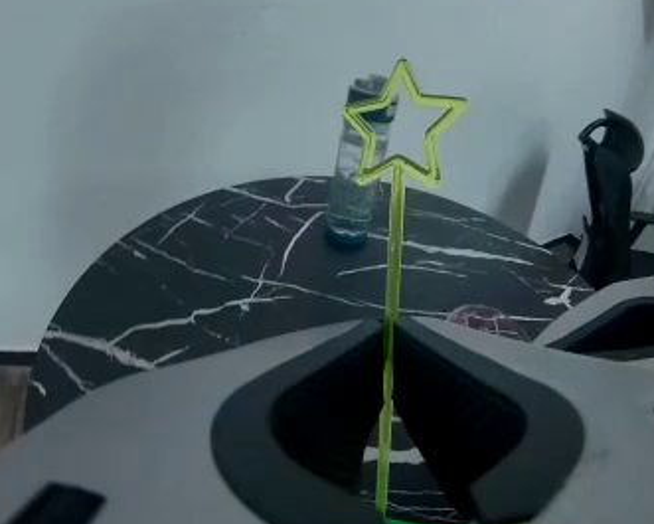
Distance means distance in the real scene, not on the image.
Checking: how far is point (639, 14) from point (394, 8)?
Point (639, 14) and point (394, 8) sit about 64.5 inches from each other.
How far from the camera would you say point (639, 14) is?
Along the camera's viewing axis, point (639, 14) is 26.2 inches out.
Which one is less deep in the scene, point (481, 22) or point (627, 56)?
Looking at point (481, 22) and point (627, 56), the camera sits closer to point (481, 22).
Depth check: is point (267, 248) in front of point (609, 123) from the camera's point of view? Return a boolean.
true
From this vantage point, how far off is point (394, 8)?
From where the picture was taken, point (394, 8) is about 20.1 inches away.
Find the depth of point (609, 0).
The range from the camera to point (609, 0) is 23.3 inches.
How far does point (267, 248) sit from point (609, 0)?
Measured point to point, point (609, 0) and point (267, 248) are 66.3 inches apart.
